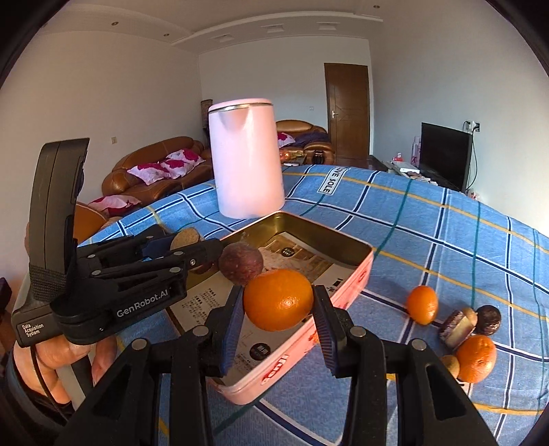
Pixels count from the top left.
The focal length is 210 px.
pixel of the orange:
[278, 298]
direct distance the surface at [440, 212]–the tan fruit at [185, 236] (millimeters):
387
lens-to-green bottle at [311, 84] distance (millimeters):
Not in view.
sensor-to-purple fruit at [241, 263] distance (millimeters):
217
